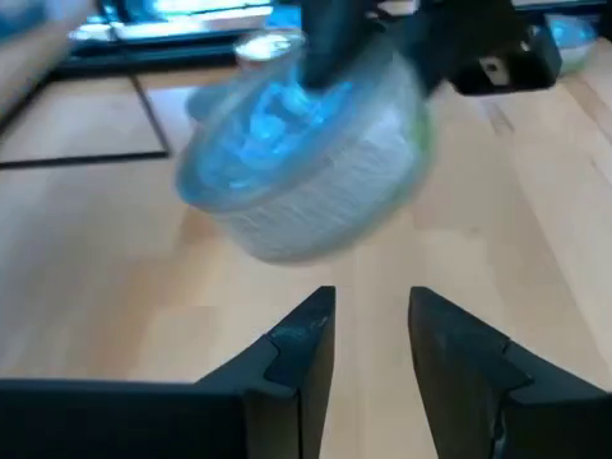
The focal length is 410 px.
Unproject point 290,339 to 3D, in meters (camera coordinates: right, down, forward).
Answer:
(-0.003, 0.020, 0.073)

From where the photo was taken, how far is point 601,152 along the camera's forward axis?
0.340m

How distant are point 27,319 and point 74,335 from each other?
0.141ft

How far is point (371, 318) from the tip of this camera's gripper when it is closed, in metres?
0.158

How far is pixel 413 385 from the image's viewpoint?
22.7cm

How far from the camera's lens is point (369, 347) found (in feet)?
0.810

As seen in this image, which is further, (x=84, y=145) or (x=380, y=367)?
(x=84, y=145)

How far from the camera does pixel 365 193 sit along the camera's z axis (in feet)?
0.396

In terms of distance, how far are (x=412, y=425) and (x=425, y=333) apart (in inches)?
5.92

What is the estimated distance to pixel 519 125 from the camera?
381mm

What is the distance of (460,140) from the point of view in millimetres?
374

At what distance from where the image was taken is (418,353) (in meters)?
0.094

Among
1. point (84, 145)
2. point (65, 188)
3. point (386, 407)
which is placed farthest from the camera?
point (84, 145)

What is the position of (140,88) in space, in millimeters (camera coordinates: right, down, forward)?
(-202, -173, 522)

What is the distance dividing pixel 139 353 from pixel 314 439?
0.747 feet

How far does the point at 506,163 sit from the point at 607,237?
0.331ft

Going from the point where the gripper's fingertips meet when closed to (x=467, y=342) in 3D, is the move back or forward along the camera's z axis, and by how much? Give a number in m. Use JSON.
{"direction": "back", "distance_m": 0.037}

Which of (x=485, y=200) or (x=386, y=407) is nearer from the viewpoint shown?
(x=386, y=407)

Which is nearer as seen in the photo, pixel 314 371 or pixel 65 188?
pixel 314 371

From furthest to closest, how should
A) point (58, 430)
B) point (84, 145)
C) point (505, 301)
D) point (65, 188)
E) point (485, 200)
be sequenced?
point (84, 145)
point (65, 188)
point (485, 200)
point (505, 301)
point (58, 430)

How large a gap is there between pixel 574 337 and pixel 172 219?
30.1 cm

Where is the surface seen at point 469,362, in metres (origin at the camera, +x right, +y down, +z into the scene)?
(0.028, 0.022, 0.067)

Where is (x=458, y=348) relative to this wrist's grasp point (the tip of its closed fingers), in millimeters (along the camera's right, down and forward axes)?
(9, 1, -36)

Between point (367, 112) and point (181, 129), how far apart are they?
36.6cm

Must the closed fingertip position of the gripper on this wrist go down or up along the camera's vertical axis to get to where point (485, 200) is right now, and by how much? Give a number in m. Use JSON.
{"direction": "up", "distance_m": 0.043}

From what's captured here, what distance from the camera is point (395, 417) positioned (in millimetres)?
217

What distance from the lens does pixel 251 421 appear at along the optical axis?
36 mm
